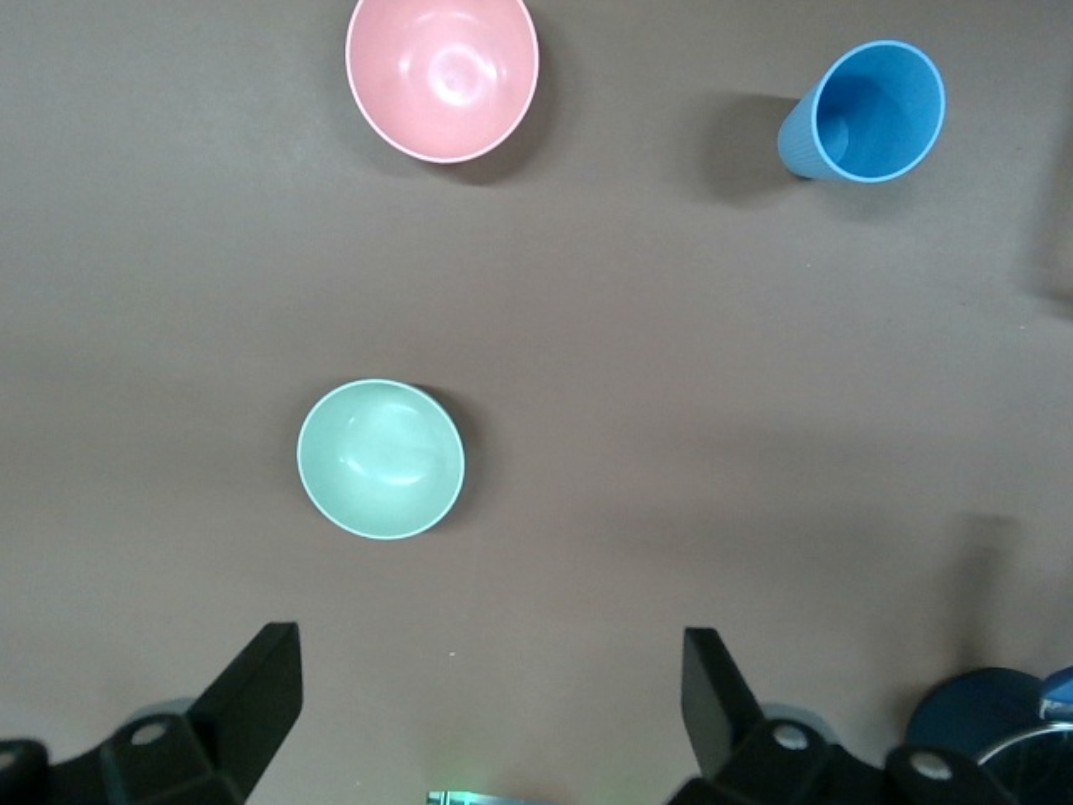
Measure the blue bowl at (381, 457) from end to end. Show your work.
True span ≈ 13.5 cm
Endpoints: (297, 459), (463, 459)
Apparent span = 463 - 297 = 166 px
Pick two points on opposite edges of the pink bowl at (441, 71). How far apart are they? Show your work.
True span ≈ 13.1 cm
Endpoints: (351, 81), (535, 81)
Apparent span = 535 - 351 = 184 px
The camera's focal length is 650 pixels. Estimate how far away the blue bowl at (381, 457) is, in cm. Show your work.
Depth = focal length × true span / apparent span = 650 × 13.5 / 166 = 52.9 cm
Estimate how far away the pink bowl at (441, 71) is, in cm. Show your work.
Depth = focal length × true span / apparent span = 650 × 13.1 / 184 = 46.3 cm
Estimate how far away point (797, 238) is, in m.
0.523
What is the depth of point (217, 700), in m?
0.116
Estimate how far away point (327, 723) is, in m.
0.640
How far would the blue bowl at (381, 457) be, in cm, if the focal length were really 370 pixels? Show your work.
Depth = focal length × true span / apparent span = 370 × 13.5 / 166 = 30.1 cm
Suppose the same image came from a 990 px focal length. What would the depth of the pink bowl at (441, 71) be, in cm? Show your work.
Depth = focal length × true span / apparent span = 990 × 13.1 / 184 = 70.5 cm
